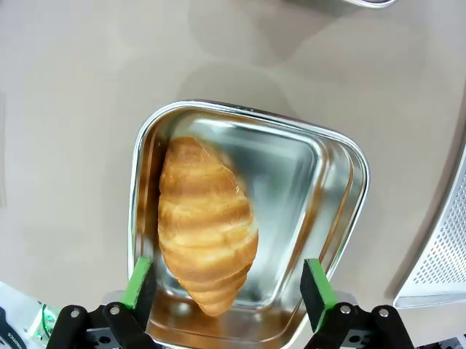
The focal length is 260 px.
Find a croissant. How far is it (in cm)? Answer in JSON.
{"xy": [208, 232], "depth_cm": 15.9}
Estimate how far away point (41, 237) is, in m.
0.214
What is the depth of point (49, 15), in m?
0.141
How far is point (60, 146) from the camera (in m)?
0.181
